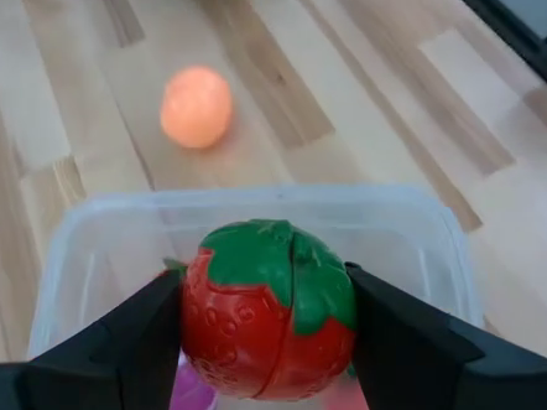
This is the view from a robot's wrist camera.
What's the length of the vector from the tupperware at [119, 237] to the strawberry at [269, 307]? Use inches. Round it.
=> 5 inches
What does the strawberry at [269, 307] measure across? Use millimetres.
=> 38 millimetres
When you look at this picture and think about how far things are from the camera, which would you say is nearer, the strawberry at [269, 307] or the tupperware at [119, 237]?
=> the strawberry
